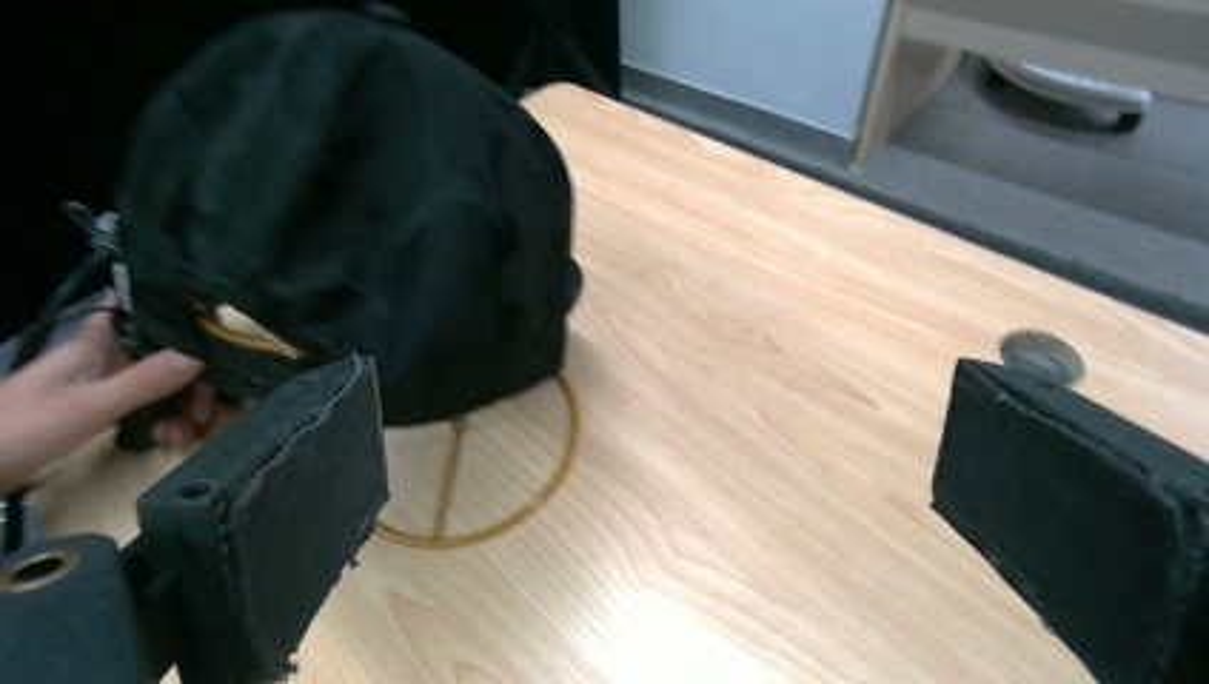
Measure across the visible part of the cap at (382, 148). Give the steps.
Actual size ≈ 12.0 cm
Edges: (310, 351), (423, 37)
Size in pixels = √((423 - 310)² + (351 - 37)²) = 334 px
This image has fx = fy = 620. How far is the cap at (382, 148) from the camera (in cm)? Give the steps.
Distance = focal length × actual size / size in pixels = 620 × 12.0 / 334 = 22.3 cm
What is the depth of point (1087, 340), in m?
0.415
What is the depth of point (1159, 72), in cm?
104.5
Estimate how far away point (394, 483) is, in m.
0.388
